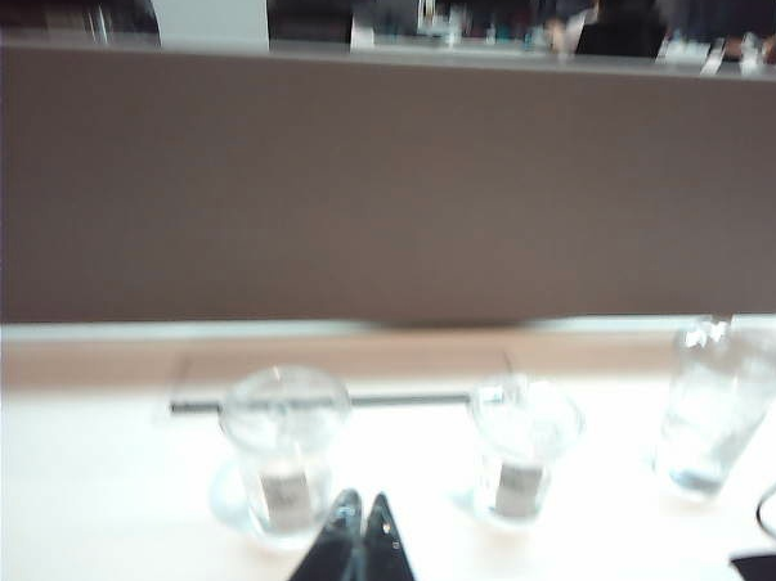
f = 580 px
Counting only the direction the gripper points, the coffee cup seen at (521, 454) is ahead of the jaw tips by 25.7 cm.
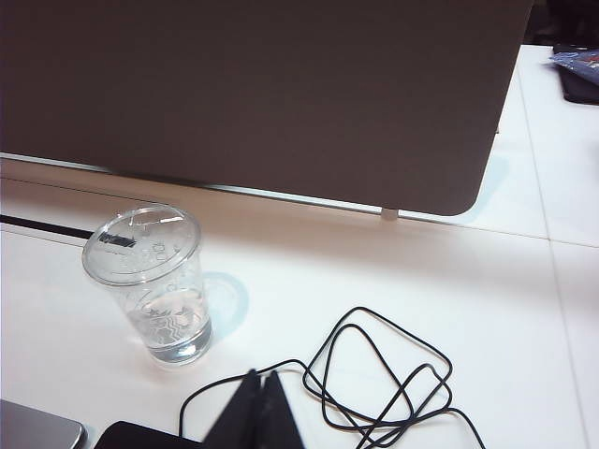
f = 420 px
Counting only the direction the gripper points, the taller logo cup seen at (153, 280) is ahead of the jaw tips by 19.5 cm.
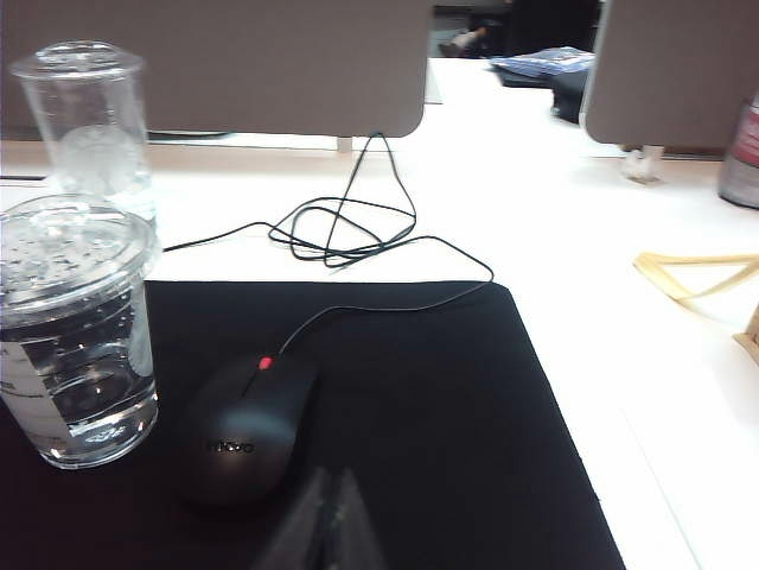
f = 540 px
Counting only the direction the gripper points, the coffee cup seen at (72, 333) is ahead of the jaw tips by 11.5 cm.
